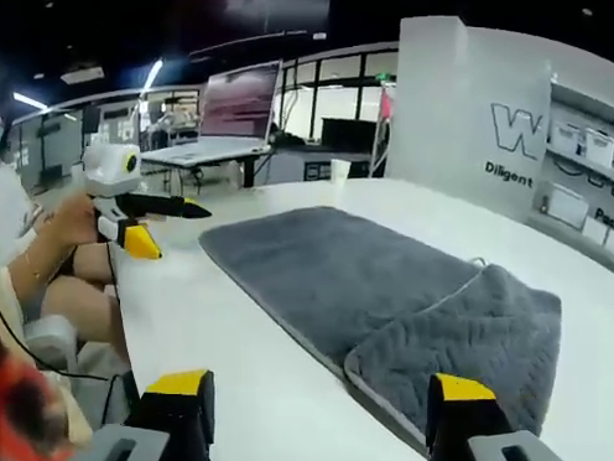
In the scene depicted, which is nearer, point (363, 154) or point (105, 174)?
point (105, 174)

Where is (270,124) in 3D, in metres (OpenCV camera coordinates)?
(-0.094, -0.276, 0.639)

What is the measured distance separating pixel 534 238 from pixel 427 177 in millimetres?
2160

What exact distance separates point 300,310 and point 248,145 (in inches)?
19.62

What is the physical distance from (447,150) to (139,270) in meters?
2.865

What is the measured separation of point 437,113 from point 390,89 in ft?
2.034

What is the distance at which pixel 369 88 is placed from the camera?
355.5 centimetres

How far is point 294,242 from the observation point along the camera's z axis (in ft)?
1.361

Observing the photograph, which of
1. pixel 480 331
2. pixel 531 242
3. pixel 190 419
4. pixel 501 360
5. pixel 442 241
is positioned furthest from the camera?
pixel 531 242

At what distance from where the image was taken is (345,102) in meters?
3.951

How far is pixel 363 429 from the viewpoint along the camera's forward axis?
0.144 metres

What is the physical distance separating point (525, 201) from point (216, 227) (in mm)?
2698

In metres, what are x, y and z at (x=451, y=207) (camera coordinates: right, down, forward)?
(0.504, -0.091, 0.824)

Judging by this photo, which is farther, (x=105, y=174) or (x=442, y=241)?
(x=442, y=241)

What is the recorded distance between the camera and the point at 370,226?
518 mm

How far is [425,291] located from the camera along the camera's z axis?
1.005 feet

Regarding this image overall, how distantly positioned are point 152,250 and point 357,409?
0.761 ft

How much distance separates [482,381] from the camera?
0.165m

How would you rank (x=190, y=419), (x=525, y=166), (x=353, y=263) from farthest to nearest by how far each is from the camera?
(x=525, y=166), (x=353, y=263), (x=190, y=419)

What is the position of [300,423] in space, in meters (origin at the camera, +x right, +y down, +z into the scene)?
(-0.006, 0.135, 0.149)

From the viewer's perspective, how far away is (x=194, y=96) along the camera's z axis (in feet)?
15.239

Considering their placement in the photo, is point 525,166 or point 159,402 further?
point 525,166

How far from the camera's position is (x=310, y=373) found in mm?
194
